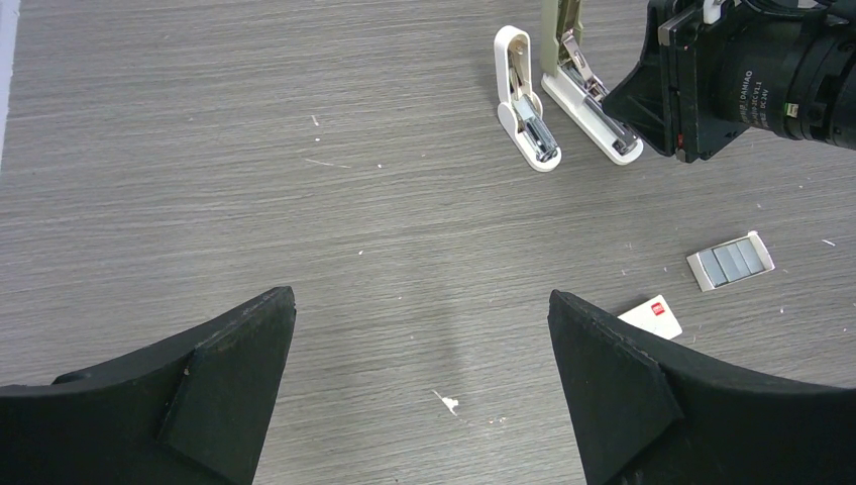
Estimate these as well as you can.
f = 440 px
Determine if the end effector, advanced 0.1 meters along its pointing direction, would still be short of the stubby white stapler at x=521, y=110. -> yes
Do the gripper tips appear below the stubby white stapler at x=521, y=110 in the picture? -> yes
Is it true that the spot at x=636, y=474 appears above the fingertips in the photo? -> no
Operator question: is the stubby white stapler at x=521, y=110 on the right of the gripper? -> yes
